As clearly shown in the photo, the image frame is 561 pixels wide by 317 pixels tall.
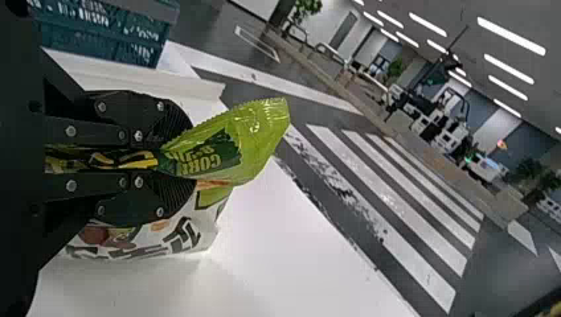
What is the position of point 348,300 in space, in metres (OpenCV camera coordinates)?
(0.092, 0.209, 0.415)

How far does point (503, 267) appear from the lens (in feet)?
11.115

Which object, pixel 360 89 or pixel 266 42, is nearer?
pixel 266 42

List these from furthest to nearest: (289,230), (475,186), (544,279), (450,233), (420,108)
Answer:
(420,108)
(475,186)
(544,279)
(450,233)
(289,230)

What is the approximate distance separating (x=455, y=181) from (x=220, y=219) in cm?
650.0

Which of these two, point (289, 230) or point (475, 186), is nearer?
point (289, 230)

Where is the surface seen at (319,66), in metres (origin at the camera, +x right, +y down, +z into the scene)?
(0.892, -2.348, 7.426)

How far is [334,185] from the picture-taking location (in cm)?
260.6

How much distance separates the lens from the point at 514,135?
36.746 ft

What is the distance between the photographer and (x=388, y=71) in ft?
41.593

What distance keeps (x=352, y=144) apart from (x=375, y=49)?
1017.6 cm

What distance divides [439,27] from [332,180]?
6.520 meters

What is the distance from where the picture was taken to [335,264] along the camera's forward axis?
46.5cm

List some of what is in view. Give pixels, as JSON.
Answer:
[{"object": "bag", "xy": [245, 141]}]

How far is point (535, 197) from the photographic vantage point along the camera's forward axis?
10.787m

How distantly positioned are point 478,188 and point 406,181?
2753 millimetres

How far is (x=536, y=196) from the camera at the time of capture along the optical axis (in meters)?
10.775

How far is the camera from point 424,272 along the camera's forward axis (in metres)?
2.243
